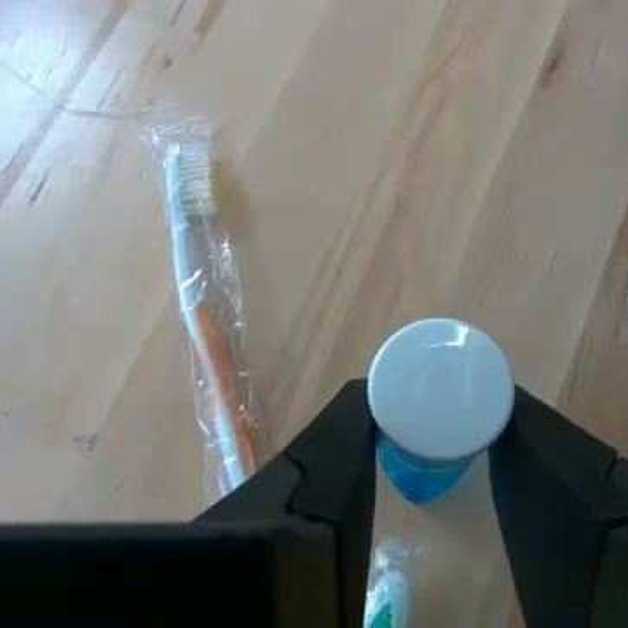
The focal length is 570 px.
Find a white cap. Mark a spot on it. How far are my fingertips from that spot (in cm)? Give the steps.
Where the fingertips would meet: pixel (431, 417), depth ≈ 11.0 cm
White cap: pixel (438, 375), depth ≈ 8.3 cm
Ahead = object depth - fingertip depth = 8.3 - 11.0 = -2.7 cm
Right of the fingertips ≈ -0.1 cm
Down from the fingertips ≈ -1.1 cm
Total distance = sqrt(ahead^2 + right^2 + down^2) = sqrt((-2.7)^2 + (-0.1)^2 + (-1.1)^2) = 2.9 cm
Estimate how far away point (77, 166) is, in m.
0.226
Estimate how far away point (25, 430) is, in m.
0.195
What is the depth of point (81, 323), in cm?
20.4
